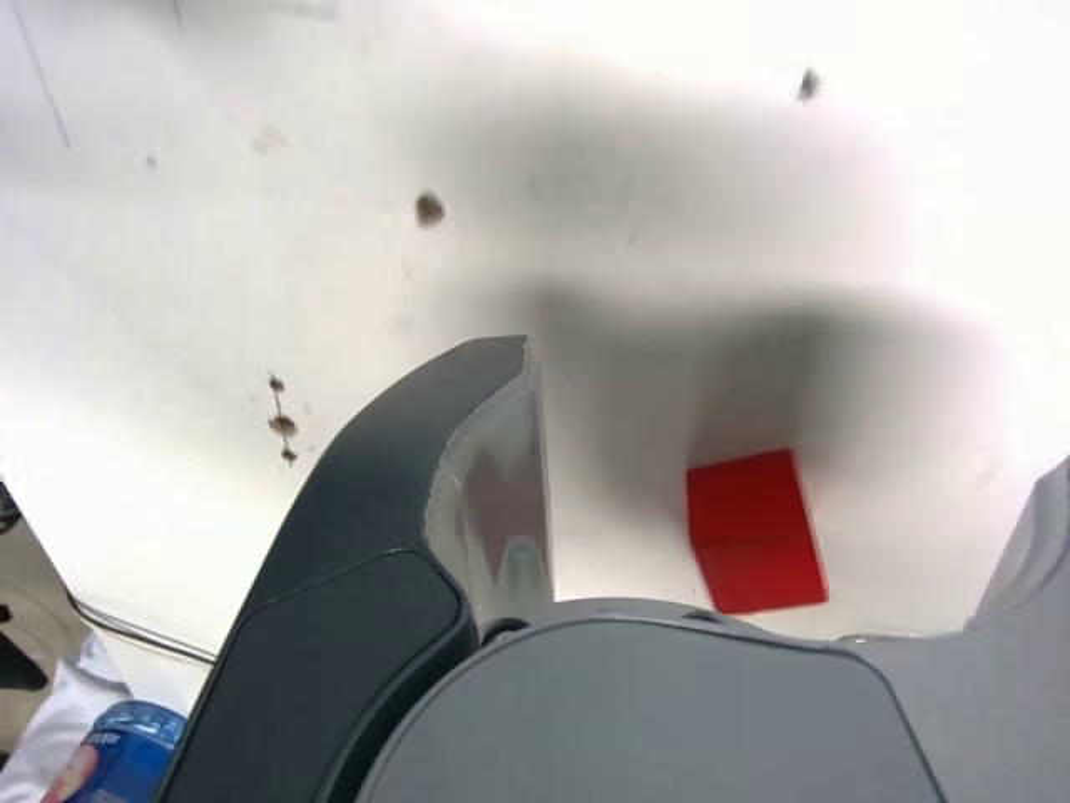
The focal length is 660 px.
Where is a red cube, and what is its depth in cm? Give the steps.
Location: (756, 529)
Opposite edges: (736, 459), (769, 612)
Size in the image = sqrt((769 - 736)^2 + (612 - 459)^2) = 157 px
Physical size: about 5.4 cm
Depth = focal length * physical size / size in the image = 660 * 5.4 / 157 = 22.7 cm
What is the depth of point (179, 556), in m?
0.331
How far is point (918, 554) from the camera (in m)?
0.257
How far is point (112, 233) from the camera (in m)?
0.226
